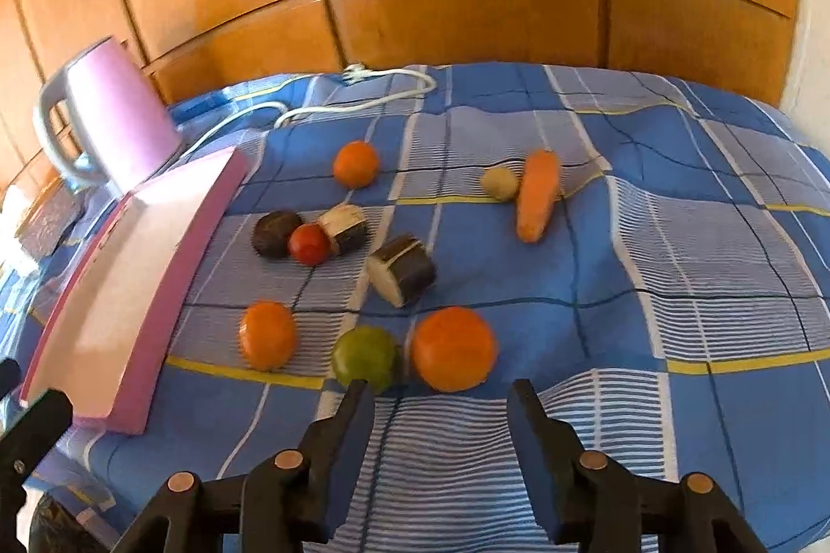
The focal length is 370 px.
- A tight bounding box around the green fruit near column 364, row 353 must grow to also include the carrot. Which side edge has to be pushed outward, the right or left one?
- Right.
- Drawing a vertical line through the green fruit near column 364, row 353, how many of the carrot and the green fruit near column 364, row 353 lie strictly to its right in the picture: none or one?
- One.
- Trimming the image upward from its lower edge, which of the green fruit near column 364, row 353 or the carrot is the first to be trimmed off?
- The green fruit.
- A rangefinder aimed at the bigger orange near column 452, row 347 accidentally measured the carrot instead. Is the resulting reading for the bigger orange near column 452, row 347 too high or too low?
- Too high.
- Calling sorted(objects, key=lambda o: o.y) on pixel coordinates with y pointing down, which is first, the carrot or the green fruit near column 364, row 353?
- The carrot.
